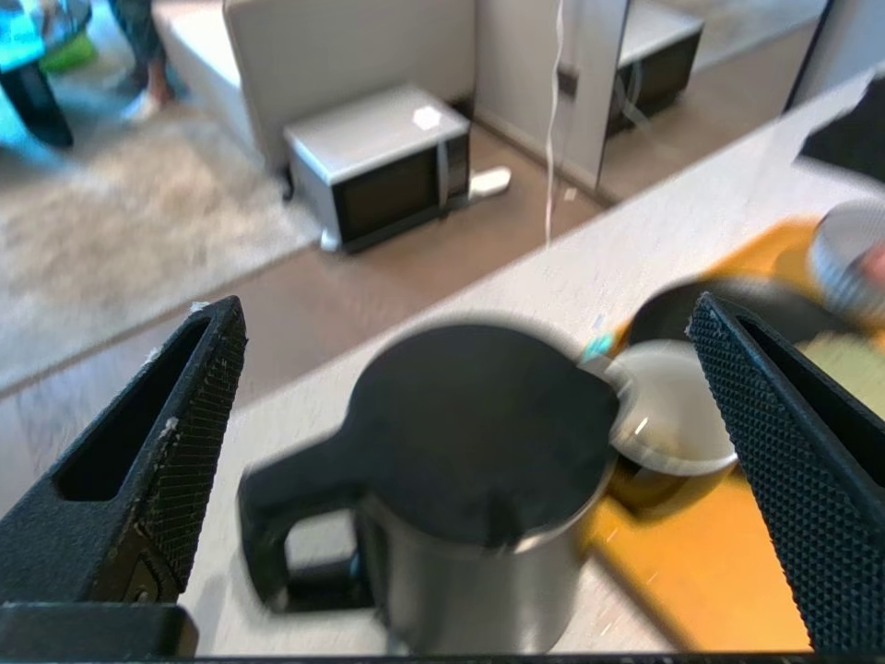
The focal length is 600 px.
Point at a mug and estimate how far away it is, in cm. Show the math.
Pixel: (670, 405)
Endpoints: (631, 348), (682, 508)
Apparent span = √((682 - 631)² + (508 - 348)²) = 168 px
Real span ≈ 10.6 cm
Depth = focal length · real span / apparent span = 600 · 10.6 / 168 = 37.9 cm
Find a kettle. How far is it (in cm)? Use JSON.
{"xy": [472, 432], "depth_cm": 23.3}
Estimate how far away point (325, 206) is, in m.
1.83
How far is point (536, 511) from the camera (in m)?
0.22
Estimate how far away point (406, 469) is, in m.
0.23
